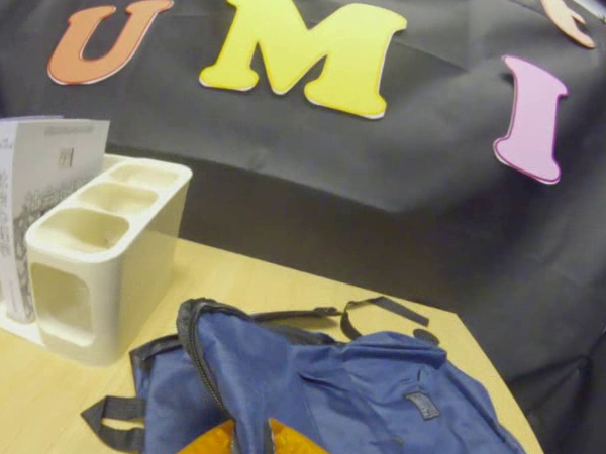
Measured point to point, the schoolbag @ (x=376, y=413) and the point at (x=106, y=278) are 301 mm apart.
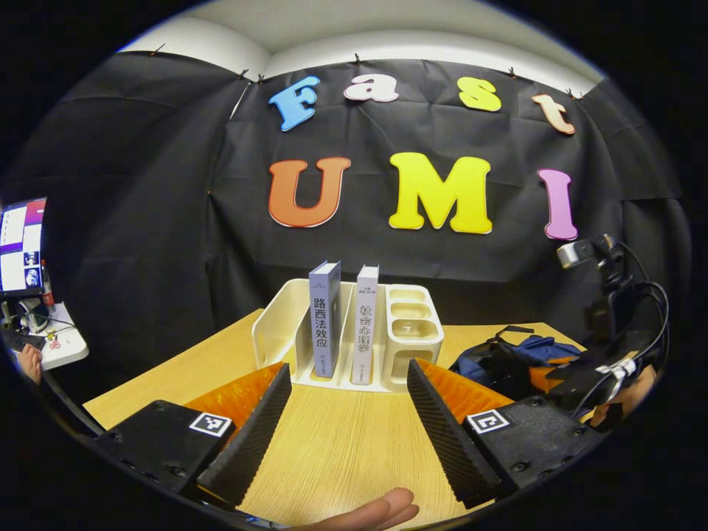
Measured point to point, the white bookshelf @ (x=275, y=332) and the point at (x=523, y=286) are 768 mm apart.
